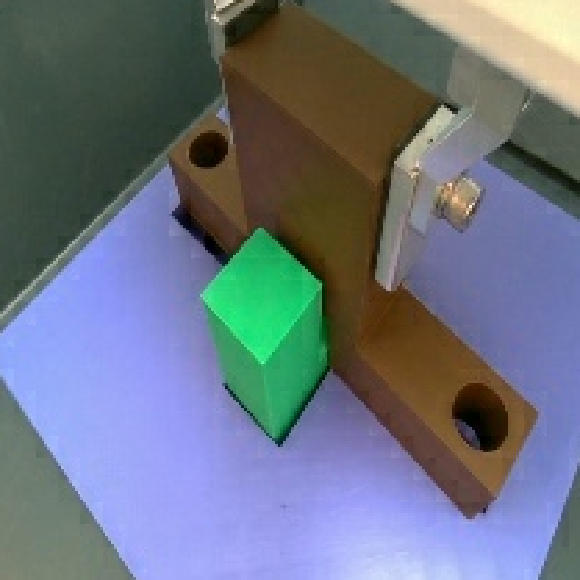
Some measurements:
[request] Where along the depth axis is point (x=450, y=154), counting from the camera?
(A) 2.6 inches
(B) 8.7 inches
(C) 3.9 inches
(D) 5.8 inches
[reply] (C) 3.9 inches
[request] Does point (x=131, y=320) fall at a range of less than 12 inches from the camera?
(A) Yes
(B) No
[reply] (A) Yes
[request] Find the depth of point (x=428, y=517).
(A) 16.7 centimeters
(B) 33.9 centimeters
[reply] (A) 16.7 centimeters
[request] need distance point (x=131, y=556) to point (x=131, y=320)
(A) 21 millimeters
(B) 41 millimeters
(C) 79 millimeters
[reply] (C) 79 millimeters
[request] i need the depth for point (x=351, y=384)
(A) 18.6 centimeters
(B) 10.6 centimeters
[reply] (A) 18.6 centimeters
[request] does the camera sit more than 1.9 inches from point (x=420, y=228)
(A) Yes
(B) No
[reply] (A) Yes
